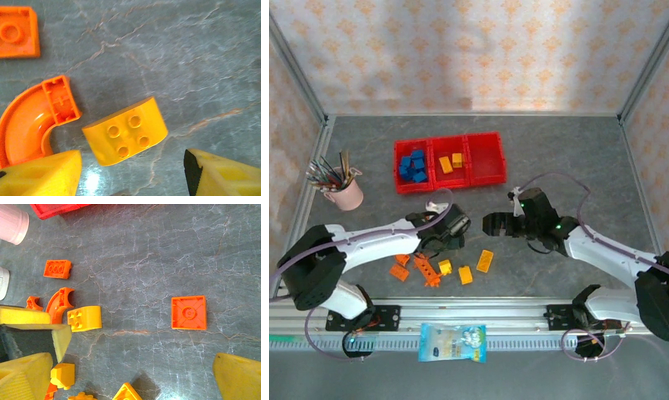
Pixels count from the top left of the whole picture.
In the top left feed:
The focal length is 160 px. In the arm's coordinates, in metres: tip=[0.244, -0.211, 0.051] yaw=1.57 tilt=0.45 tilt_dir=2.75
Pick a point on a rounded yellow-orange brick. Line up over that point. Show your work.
Rounded yellow-orange brick: at (125, 137)
Spot straight below the gripper: (126, 147)
Offset right in the image ~ 0.000 m
Offset up in the image ~ 0.006 m
Image right, in the arm's axes = (cos(yaw), sin(yaw)) = (cos(1.57), sin(1.57)) = (0.001, 1.000)
Image up, in the arm's axes = (-sin(yaw), cos(yaw)) = (-1.000, 0.001)
Move = offset right * image right + offset up * image up = 0.000 * (0.001, 1.000) + 0.006 * (-1.000, 0.001) = (-0.006, 0.000) m
Goal = tip + move = (0.244, -0.211) + (-0.006, 0.000) = (0.238, -0.211) m
Distance to move = sqrt((-0.006)**2 + 0.000**2) = 0.006 m
Lined up before the move (within 0.02 m)? 0.006 < 0.02, so yes
